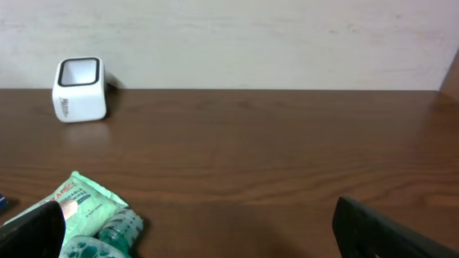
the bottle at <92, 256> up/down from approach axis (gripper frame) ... down 4.7 in
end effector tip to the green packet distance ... 8.7 in
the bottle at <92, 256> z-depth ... 8.7 in
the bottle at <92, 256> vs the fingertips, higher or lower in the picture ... lower
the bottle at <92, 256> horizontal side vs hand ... left
